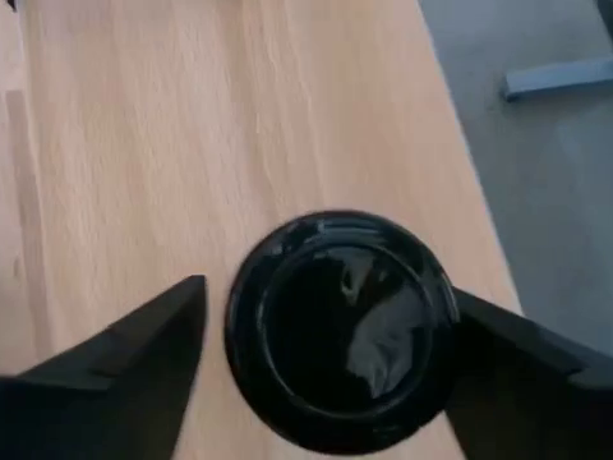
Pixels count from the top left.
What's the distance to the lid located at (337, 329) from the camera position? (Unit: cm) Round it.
7 cm.

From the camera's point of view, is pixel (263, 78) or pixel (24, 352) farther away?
Pixel (24, 352).

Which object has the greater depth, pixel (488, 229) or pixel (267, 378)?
Pixel (488, 229).

